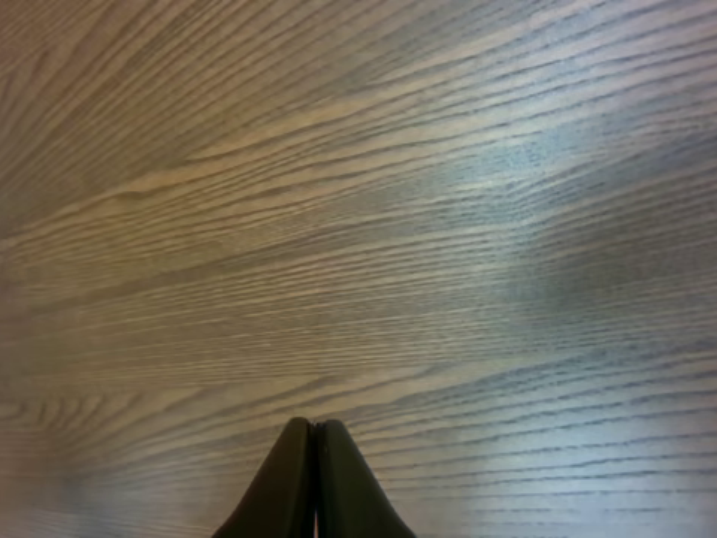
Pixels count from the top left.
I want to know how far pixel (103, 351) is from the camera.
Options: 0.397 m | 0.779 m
0.397 m
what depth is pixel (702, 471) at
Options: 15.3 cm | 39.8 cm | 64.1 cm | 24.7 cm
24.7 cm
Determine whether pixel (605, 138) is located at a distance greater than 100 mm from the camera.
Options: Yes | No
Yes
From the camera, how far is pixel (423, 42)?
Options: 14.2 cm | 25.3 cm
25.3 cm
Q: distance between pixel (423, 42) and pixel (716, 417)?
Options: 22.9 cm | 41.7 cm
22.9 cm
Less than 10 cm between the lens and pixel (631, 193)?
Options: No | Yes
No
